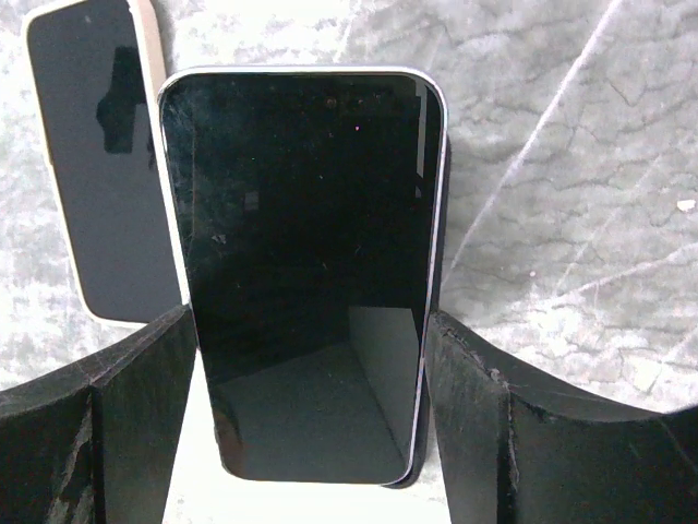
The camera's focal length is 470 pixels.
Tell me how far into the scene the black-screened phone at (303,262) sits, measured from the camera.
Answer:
13.4 centimeters
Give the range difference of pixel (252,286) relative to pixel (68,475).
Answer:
6.4 centimeters
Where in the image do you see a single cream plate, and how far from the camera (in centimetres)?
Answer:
No single cream plate in this image
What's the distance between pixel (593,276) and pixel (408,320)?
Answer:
6.8 centimeters
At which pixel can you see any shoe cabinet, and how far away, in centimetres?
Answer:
No shoe cabinet visible
